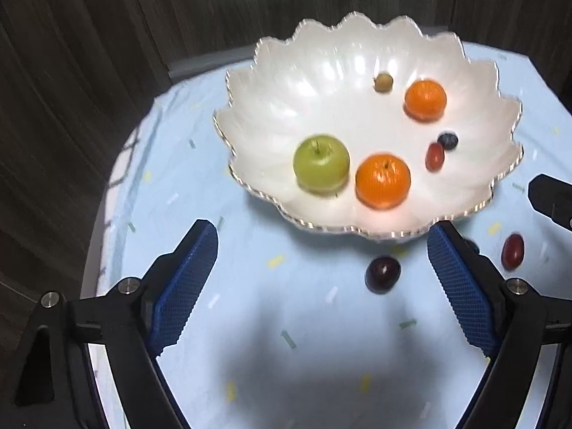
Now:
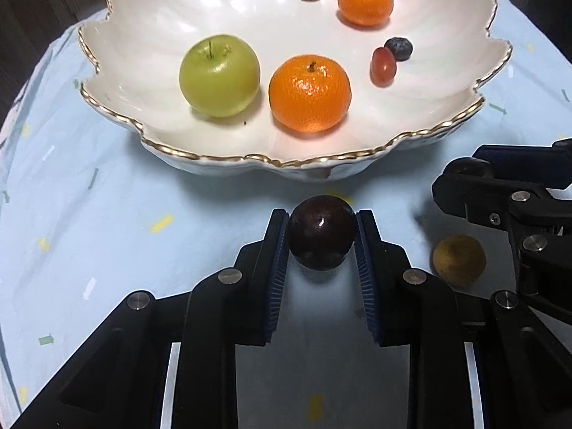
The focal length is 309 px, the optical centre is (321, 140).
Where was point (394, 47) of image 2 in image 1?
[444, 141]
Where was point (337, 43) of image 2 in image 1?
[402, 133]
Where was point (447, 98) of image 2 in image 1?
[476, 187]
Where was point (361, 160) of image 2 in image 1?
[415, 234]
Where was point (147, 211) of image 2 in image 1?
[265, 251]
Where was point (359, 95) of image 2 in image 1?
[416, 179]
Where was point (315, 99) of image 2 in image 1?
[387, 188]
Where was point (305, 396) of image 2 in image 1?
[361, 376]
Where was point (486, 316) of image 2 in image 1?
on the gripper
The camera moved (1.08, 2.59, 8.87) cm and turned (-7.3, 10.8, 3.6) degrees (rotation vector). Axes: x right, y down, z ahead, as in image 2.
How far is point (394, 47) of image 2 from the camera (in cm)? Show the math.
Match in image 1: (444, 141)
Lens distortion: too large to triangulate
Depth by eye ≈ 21.7 cm
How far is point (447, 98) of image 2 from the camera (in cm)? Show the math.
Match in image 1: (476, 187)
Lens distortion: too large to triangulate
Depth by eye ≈ 16.6 cm
